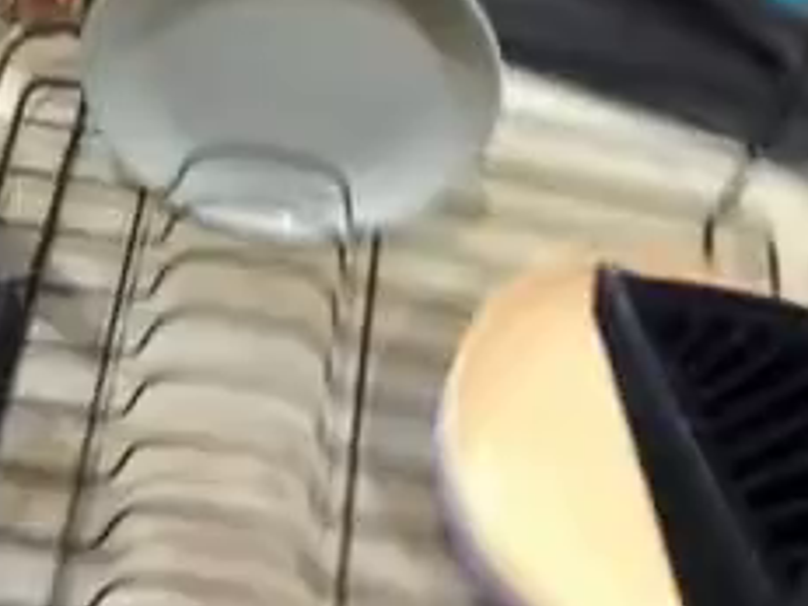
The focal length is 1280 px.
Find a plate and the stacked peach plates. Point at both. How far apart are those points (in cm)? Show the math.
Plate: at (292, 68), depth ≈ 54.5 cm
Stacked peach plates: at (561, 460), depth ≈ 51.2 cm
Difference in the image plane ≈ 19.3 cm
Depth difference = 54.5 − 51.2 = 3.3 cm
Distance = √(difference in the image plane² + depth difference²) = √(19.3² + 3.3²) = 19.6 cm
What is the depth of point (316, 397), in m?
0.557
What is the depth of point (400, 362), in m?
0.571
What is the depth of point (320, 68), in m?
0.544
